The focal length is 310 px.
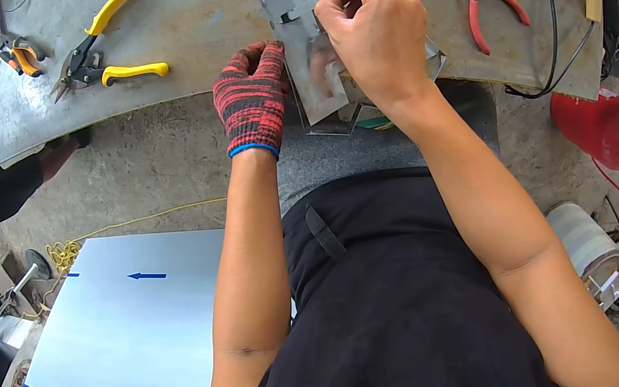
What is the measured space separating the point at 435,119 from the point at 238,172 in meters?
0.195

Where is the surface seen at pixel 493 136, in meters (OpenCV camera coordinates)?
(0.324, -0.110, 0.479)

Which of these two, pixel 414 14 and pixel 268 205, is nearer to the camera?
pixel 414 14

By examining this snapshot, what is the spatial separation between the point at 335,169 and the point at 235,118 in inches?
8.53

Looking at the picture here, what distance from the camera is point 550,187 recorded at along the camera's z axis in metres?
1.251

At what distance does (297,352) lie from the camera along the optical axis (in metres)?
0.259

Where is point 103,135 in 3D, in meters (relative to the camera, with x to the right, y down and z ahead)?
(-0.958, -0.301, 1.210)

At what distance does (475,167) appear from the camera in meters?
0.249

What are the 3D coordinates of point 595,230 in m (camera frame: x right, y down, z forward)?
(1.487, 0.126, 1.100)

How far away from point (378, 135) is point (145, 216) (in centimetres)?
131.8

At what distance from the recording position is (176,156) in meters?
1.254

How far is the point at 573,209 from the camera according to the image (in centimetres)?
126.7

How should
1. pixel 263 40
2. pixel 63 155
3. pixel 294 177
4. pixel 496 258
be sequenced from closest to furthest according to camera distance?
pixel 496 258
pixel 263 40
pixel 294 177
pixel 63 155

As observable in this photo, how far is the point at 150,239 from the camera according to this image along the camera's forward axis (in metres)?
1.371

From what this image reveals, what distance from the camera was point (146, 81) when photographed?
380mm

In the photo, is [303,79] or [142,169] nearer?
[303,79]

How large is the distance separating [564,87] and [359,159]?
36.8 centimetres

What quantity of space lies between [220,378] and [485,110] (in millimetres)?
563

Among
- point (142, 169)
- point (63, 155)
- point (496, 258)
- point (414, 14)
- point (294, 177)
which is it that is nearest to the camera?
point (414, 14)

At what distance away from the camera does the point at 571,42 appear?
0.313 m

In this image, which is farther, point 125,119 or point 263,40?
point 125,119

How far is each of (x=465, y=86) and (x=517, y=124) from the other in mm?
889

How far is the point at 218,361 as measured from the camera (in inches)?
11.61
